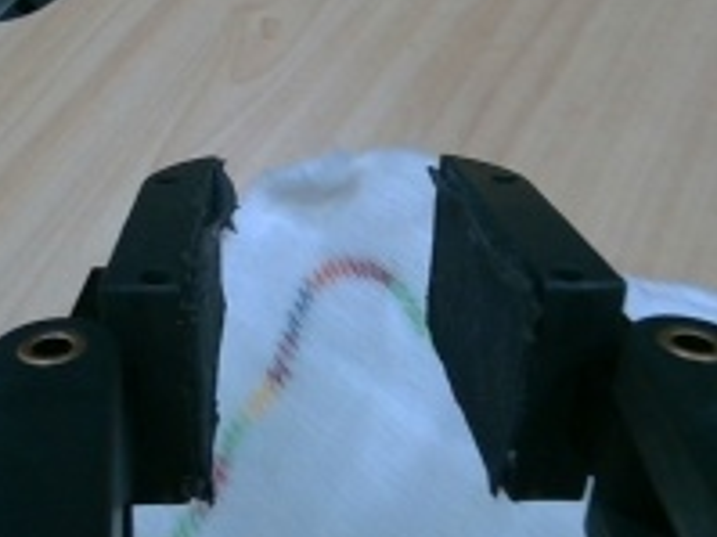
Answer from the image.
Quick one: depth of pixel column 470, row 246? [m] 0.100 meters
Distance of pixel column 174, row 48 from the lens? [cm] 23.5 centimeters
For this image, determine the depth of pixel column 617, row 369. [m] 0.081 meters
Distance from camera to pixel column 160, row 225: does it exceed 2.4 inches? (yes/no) yes
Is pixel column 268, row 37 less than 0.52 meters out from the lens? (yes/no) yes
